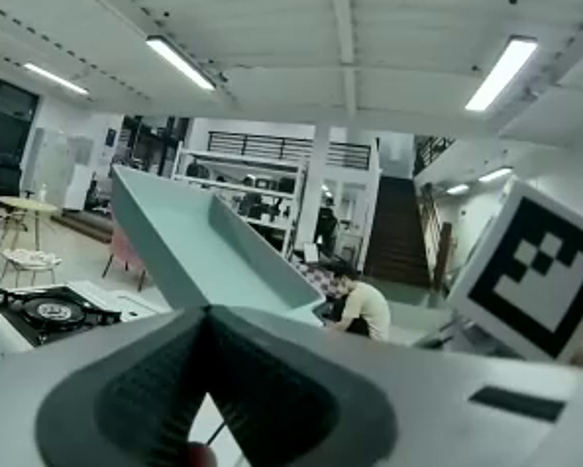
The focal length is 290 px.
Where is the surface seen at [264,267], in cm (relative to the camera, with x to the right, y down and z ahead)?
(-3.0, 3.9, 34.2)

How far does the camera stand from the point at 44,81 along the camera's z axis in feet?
10.596

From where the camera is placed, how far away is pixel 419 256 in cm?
535.8

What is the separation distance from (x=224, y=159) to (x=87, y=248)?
8.249 feet

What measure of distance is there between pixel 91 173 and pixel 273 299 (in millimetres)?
5551

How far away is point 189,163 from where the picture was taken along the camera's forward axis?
430.5 cm

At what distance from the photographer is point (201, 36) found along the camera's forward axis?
2.594 meters

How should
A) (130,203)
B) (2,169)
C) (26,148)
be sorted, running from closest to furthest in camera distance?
1. (130,203)
2. (2,169)
3. (26,148)

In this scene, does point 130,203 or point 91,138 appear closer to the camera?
point 130,203

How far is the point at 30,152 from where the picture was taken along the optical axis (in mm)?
3641

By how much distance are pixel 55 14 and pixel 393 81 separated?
404.1cm

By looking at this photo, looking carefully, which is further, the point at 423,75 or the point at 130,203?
the point at 423,75

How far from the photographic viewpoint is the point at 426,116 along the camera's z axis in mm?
4005

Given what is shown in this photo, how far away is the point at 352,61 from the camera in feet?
8.643

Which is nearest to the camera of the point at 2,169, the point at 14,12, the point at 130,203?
the point at 130,203

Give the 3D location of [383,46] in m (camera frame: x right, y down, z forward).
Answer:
(0.973, -1.695, 2.525)

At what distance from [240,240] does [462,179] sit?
5752mm

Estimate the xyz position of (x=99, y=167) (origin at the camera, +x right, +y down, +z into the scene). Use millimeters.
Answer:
(-3460, -1103, 4529)

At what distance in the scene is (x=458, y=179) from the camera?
16.998ft

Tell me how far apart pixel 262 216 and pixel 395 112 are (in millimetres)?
2383

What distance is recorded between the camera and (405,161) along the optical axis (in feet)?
18.045

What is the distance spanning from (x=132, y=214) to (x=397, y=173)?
18.910 feet

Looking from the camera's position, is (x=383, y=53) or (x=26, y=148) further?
(x=26, y=148)
